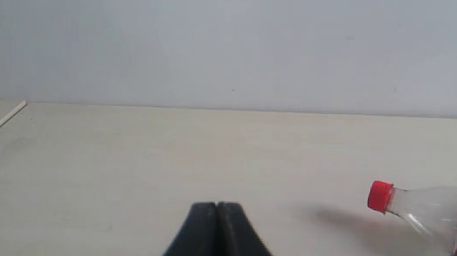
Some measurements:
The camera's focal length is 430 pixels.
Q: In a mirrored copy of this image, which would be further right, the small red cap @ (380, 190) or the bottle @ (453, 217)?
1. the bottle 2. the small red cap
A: 2
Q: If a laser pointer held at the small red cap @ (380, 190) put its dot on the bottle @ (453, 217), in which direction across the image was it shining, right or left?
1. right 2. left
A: 1
